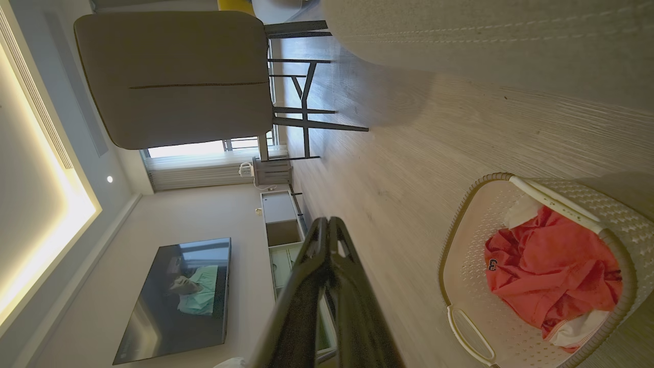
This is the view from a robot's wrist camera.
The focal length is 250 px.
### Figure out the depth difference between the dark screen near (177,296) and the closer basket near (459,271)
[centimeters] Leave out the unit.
168.0

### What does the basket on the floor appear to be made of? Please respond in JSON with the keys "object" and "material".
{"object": "basket", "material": "plastic"}

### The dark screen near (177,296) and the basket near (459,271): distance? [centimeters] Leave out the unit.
244.0

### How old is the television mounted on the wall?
The age of the television cannot be determined from the photo.

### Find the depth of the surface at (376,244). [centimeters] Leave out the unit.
114.0

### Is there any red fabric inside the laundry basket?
Yes, there is.

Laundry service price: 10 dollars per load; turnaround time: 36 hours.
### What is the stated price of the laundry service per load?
The stated price of the laundry service is 10 dollars per load.

